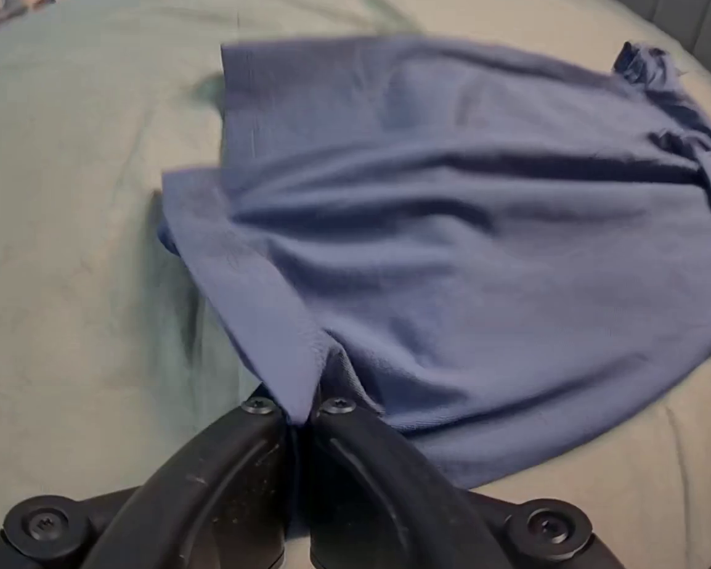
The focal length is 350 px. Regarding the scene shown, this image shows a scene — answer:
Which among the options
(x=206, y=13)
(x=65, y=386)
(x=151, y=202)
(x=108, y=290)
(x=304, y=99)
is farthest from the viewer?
(x=206, y=13)

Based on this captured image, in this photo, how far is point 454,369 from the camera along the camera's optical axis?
5.72 inches

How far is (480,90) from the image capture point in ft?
0.761

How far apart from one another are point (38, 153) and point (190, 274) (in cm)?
18.5

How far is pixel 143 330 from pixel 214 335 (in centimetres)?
3.3

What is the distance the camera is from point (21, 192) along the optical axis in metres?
0.156

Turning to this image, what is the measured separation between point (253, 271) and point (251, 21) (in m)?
0.313

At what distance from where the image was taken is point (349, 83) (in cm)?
21.6

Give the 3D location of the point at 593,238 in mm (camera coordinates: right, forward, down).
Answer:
(153, 193, -22)

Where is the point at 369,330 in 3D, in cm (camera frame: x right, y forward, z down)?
(0.6, 14.8, 1.9)

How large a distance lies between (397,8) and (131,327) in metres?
0.427

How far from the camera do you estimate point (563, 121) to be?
230 mm

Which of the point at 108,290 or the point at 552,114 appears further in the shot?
the point at 552,114

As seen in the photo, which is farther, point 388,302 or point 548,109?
point 548,109

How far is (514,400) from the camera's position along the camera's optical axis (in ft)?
0.473

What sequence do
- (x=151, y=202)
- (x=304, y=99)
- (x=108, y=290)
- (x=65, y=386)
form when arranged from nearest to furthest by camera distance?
1. (x=65, y=386)
2. (x=108, y=290)
3. (x=151, y=202)
4. (x=304, y=99)

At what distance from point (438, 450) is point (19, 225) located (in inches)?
10.11

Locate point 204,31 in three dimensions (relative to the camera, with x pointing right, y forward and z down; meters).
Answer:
(-0.149, 0.273, -0.260)

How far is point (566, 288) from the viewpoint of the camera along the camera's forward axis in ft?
0.581

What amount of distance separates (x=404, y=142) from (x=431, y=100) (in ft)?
0.174

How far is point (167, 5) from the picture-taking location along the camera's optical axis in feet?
1.076

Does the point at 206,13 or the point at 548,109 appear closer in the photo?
the point at 548,109

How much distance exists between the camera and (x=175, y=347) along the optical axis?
5.08 inches
